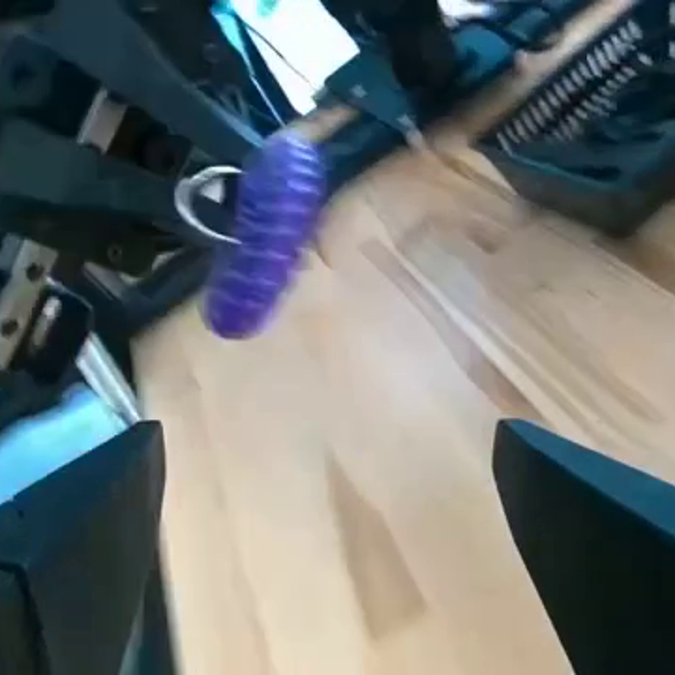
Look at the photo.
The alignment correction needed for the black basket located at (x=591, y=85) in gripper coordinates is 18.6 centimetres to the right and 7.0 centimetres up.
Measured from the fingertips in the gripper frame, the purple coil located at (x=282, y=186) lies 1.1 centimetres to the left, 4.1 centimetres up and 2.7 centimetres forward.
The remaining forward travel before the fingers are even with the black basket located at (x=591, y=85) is 32.6 centimetres.
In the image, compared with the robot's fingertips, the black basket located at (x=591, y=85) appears higher.
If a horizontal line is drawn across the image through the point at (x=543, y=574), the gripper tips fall above it.
